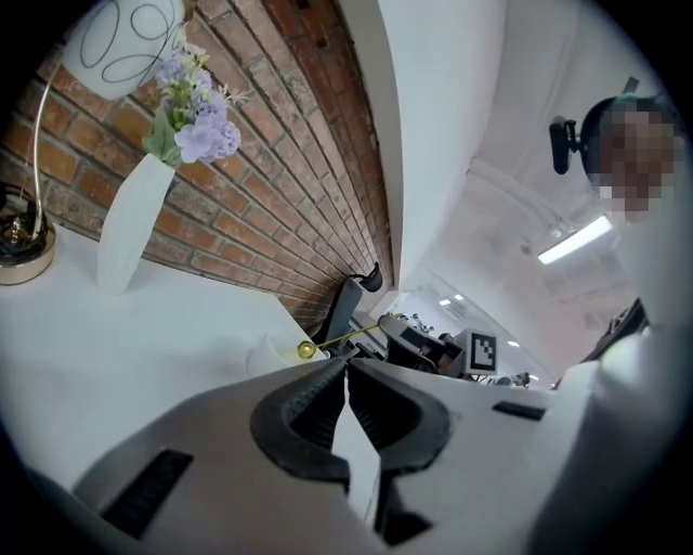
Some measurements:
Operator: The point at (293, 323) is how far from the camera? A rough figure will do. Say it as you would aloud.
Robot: fifty-seven centimetres
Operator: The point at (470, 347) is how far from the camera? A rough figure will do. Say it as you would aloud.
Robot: nineteen centimetres
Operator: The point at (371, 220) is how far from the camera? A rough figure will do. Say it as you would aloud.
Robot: ninety centimetres
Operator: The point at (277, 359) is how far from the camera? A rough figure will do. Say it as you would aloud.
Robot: twenty-three centimetres
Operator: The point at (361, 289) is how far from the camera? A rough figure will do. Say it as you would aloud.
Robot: one hundred twenty-eight centimetres
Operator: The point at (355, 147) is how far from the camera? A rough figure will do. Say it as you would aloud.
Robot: forty-eight centimetres
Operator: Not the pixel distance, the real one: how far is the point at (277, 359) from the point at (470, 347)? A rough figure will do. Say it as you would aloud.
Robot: twenty-nine centimetres
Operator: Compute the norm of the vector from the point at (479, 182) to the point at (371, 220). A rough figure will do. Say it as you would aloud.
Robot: one hundred seventy-six centimetres
